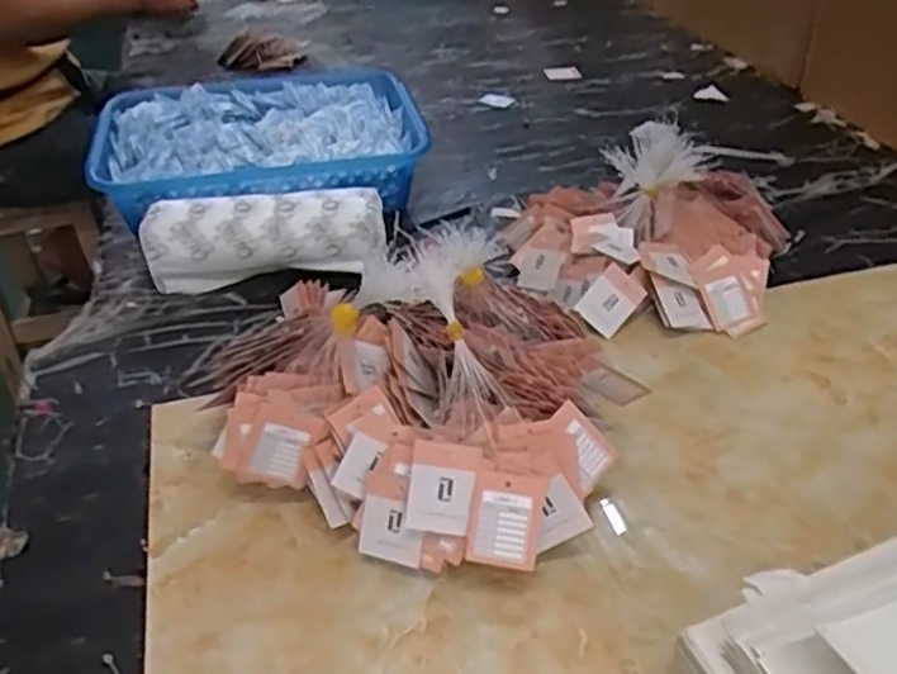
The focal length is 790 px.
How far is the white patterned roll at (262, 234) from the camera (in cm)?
71.3
